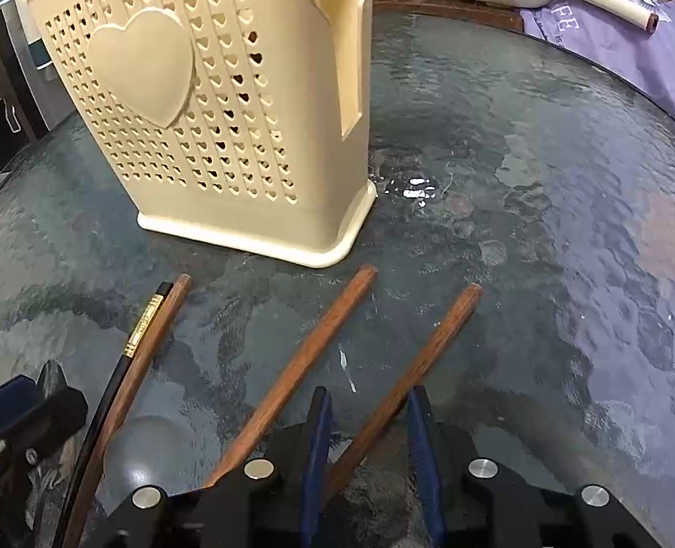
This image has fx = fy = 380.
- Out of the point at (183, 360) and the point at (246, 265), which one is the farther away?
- The point at (246, 265)
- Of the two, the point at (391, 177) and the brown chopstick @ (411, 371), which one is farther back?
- The point at (391, 177)
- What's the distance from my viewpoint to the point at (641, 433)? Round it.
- Approx. 0.11 m
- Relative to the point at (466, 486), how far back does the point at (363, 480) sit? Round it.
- Approx. 0.05 m
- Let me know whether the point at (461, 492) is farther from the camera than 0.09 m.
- Nope
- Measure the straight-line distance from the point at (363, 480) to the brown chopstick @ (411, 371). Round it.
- Approx. 0.04 m
